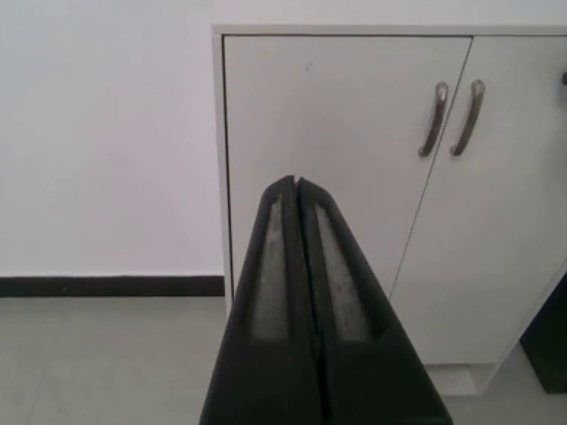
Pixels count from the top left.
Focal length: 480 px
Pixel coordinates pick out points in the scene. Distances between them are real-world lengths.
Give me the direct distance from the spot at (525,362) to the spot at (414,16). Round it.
approx 0.99 meters
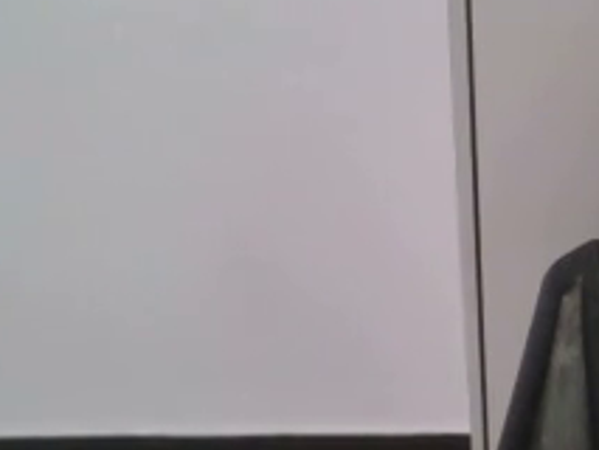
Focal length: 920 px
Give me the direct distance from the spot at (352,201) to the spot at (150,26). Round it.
approx 0.25 meters
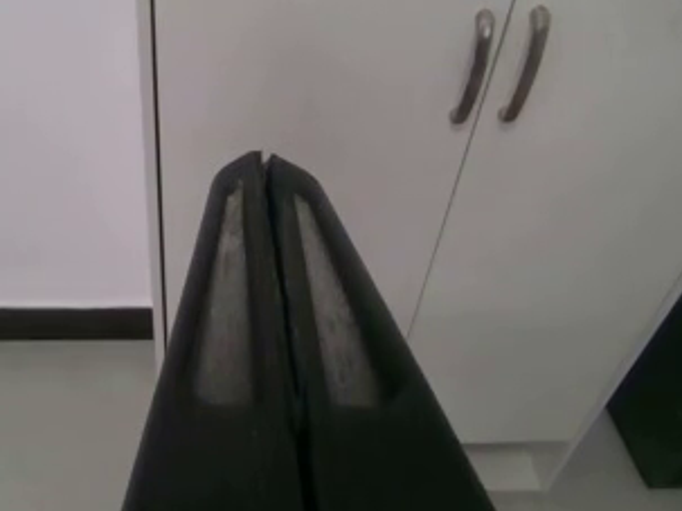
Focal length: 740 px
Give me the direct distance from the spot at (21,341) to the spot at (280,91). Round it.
approx 0.83 meters
